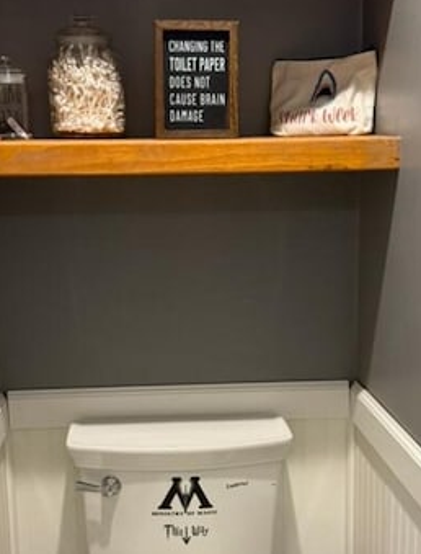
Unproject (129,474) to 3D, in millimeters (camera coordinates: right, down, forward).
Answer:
(-168, 412, 1875)

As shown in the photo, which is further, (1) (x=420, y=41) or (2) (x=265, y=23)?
(2) (x=265, y=23)

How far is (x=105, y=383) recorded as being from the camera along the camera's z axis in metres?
2.04

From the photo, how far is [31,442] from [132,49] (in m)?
0.87

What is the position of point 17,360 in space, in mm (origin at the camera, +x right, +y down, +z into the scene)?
(-426, 186, 2015)

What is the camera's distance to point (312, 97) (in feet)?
6.32

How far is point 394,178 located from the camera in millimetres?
1739

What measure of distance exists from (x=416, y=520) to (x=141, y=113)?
3.29ft

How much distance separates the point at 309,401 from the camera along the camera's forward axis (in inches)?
81.2

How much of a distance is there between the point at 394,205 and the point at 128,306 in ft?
2.07

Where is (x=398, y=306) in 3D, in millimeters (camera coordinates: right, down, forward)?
(352, 56, 1697)

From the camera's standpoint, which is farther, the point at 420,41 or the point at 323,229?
the point at 323,229

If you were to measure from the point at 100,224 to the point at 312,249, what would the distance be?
18.4 inches

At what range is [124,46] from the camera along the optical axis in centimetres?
194

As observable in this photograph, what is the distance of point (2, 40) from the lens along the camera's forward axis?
6.32 ft

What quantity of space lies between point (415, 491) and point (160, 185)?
33.5 inches

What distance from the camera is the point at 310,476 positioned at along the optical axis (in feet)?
6.86

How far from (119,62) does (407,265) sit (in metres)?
0.74

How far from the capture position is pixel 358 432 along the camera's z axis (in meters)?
2.01

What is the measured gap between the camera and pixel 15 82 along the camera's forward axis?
1.86m
